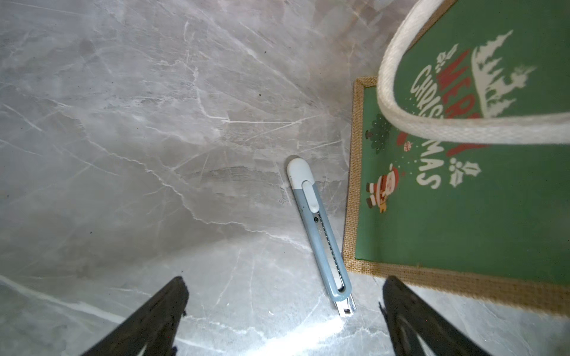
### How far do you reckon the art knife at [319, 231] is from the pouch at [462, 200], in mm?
I get 125mm.

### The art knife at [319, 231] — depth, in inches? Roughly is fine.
Depth: 9in.

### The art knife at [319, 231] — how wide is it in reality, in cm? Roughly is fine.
About 3cm.

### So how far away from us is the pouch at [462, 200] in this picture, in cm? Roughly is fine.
I'd estimate 14cm.

